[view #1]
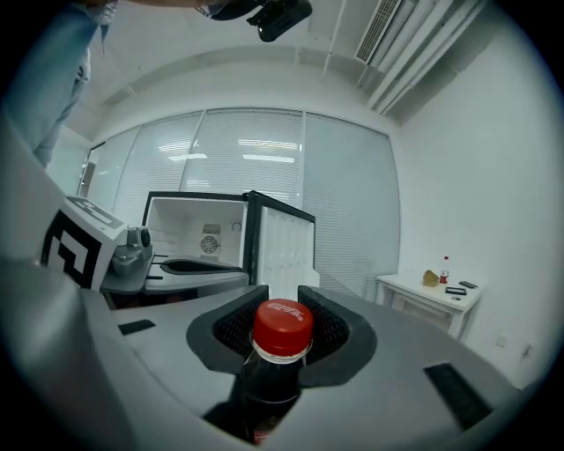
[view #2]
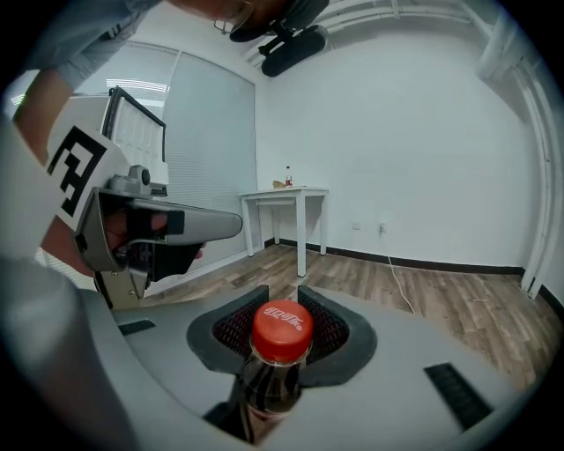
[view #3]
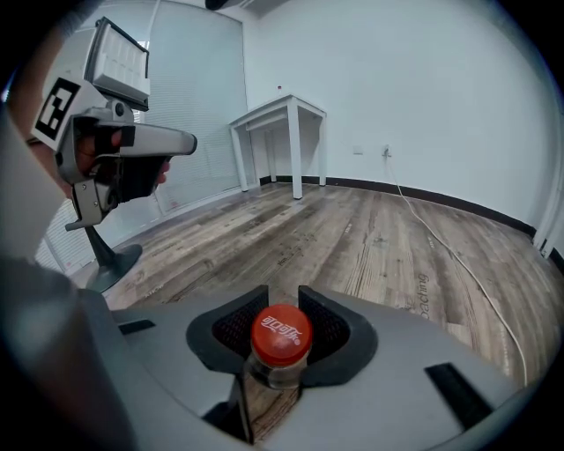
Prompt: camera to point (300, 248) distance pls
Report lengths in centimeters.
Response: Approximately 48.6 cm.

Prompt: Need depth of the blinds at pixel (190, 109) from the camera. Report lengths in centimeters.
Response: Approximately 83.6 cm.

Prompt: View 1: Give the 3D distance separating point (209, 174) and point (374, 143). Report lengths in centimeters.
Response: My estimate is 175.0 cm.

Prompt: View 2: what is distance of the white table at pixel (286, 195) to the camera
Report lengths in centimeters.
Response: It's 103.4 cm away.

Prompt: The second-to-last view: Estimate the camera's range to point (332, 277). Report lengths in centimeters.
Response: Approximately 104.0 cm.

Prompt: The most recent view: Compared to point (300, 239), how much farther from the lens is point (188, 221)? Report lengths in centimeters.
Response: 28.3 cm farther.

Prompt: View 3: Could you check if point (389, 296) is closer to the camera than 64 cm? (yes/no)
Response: Yes

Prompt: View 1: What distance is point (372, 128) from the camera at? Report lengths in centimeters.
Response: About 120.3 cm.

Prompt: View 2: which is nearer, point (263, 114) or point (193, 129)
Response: It looks like point (193, 129) is nearer.

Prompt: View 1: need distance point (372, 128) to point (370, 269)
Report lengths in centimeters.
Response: They're about 156.1 cm apart.

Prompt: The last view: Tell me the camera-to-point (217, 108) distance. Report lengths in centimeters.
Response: About 101.1 cm.

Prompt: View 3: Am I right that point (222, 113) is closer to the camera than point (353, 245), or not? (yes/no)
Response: No

